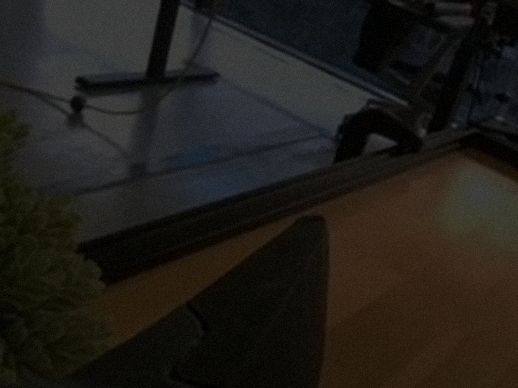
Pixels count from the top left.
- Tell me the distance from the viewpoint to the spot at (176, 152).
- About 2.76 meters.
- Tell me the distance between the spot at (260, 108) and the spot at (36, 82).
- About 0.98 meters.
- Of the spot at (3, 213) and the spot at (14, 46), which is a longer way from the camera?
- The spot at (14, 46).
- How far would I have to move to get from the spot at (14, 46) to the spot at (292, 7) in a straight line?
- About 1.44 meters.
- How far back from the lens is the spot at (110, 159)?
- About 2.59 meters.
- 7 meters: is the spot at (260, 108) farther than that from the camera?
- No.
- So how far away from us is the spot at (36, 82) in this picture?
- About 3.05 meters.
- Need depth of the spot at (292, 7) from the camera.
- About 3.91 meters.
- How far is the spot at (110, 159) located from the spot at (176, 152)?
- About 0.27 meters.
